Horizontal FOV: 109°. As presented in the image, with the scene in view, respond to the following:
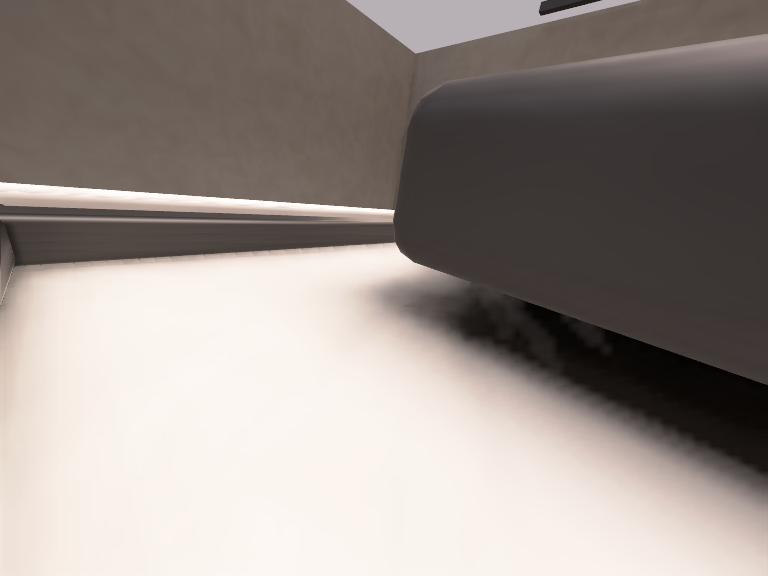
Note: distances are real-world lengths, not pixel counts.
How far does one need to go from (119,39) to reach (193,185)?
70.17 inches

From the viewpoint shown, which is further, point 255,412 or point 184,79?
point 184,79

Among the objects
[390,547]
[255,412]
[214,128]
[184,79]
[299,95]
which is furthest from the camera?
[299,95]

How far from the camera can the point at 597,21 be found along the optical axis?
454.5 centimetres

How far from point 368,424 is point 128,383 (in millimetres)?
66

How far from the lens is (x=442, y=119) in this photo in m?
0.10

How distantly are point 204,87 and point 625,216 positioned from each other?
5795mm

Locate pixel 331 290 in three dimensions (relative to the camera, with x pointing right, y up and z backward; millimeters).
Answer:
(-30, -1, -159)

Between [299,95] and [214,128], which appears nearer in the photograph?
[214,128]

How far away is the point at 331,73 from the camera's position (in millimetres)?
5478

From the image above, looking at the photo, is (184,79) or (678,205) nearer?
(678,205)

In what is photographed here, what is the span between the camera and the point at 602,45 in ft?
14.93

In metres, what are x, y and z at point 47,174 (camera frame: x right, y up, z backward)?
(-4.133, 1.394, -3.372)

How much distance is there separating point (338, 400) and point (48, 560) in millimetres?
54

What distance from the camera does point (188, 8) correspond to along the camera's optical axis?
3.77 meters

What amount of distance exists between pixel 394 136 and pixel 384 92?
992 mm

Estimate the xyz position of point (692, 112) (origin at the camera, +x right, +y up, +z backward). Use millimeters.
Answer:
(70, 40, -62)

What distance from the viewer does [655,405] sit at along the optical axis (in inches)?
3.91

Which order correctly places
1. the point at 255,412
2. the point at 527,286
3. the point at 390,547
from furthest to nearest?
the point at 527,286 > the point at 255,412 > the point at 390,547

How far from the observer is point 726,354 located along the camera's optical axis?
2.65 inches

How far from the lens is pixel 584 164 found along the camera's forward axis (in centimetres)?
7.6

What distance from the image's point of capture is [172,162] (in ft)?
13.71

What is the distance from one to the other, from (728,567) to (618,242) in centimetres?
7.0
